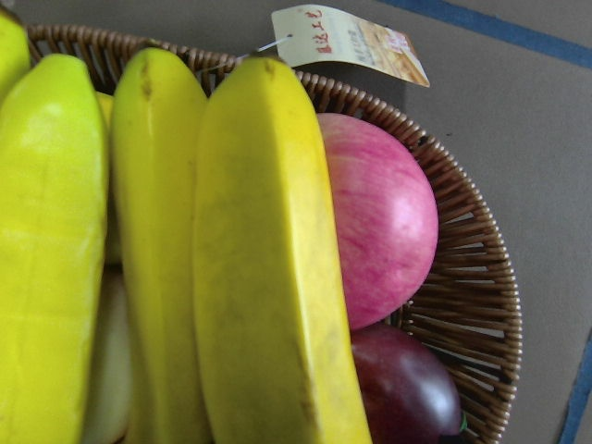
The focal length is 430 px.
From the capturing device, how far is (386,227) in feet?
0.458

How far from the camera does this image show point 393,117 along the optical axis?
0.181 meters

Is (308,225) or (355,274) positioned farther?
(355,274)

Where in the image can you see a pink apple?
(385, 212)

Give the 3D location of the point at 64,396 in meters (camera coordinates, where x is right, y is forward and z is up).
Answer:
(-0.063, 0.115, -0.047)

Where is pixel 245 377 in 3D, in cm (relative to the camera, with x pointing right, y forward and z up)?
(-1.3, 10.6, -3.9)

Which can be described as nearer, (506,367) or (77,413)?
(77,413)

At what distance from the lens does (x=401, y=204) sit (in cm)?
14.2

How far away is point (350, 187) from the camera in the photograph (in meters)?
0.138

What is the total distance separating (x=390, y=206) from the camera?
14.0cm

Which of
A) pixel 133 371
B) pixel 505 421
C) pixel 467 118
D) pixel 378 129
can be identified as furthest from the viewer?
pixel 467 118

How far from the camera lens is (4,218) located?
0.113 metres

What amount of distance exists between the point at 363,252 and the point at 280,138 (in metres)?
0.050

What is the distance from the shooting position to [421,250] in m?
0.149

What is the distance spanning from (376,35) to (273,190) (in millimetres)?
141

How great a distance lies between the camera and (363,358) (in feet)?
0.546

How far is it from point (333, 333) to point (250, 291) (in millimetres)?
23

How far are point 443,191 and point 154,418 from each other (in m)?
0.141
